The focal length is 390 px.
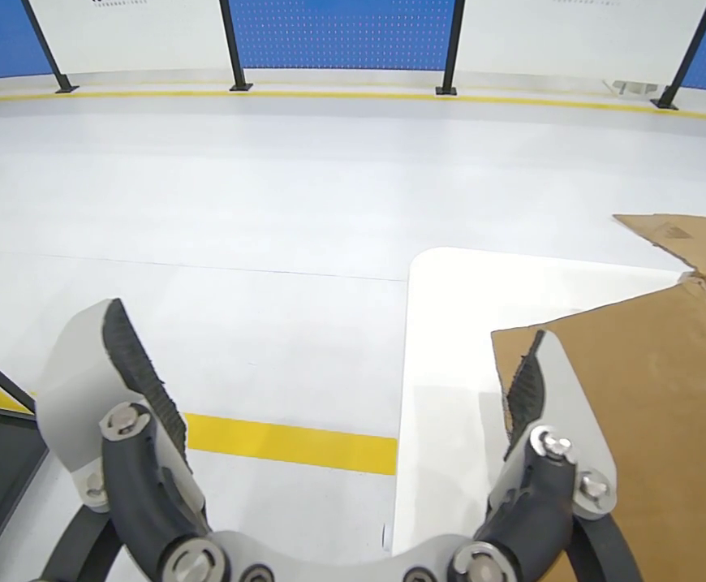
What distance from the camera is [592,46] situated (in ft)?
8.23

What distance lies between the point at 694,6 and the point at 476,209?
2078 mm

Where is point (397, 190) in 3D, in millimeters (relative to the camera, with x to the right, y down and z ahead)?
(209, -476, 1891)

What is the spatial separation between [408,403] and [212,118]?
2.60 metres

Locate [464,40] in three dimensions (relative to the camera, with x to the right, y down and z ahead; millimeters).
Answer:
(709, -1595, 2548)

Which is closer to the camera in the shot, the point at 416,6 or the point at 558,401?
the point at 558,401

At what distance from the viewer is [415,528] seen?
0.879 ft

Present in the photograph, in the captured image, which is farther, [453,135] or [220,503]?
[453,135]

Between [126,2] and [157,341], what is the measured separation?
2630 millimetres

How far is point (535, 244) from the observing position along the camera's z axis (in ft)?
5.36

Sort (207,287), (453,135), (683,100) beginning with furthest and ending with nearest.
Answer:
1. (683,100)
2. (453,135)
3. (207,287)

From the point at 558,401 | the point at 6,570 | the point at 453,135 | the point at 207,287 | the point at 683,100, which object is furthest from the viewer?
the point at 683,100

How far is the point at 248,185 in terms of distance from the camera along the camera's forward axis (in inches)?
74.94

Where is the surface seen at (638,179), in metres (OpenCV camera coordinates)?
(1.447, -0.565, 2.014)

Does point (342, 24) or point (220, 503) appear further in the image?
point (342, 24)

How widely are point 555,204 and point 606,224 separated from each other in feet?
0.76

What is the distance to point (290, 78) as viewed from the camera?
2807 mm

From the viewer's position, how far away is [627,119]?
251.8cm

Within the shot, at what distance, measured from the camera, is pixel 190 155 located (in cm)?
211.5

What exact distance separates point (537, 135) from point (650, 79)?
1.07 meters

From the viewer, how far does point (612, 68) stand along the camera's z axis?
2.58 m

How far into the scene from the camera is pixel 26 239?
159.8 cm

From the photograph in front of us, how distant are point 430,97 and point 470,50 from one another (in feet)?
1.19
